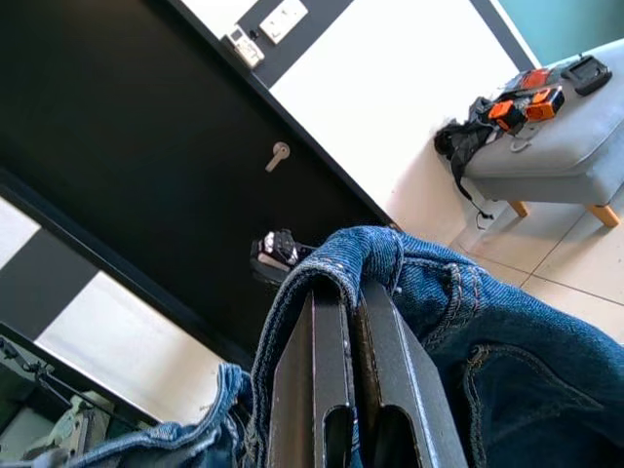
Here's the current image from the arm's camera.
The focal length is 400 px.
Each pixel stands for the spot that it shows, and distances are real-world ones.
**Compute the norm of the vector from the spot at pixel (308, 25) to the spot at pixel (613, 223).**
111.0 cm

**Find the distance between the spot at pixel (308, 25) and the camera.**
128.6 cm

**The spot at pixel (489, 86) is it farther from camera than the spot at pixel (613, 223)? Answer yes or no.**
yes

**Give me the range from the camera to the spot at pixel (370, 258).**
10.6 cm

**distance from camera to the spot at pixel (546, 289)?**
115.8 cm

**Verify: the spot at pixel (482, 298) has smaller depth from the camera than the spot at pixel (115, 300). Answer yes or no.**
yes

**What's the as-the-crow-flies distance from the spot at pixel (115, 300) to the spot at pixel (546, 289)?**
134.3 cm

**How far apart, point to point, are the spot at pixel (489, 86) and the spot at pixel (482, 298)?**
157.4 cm

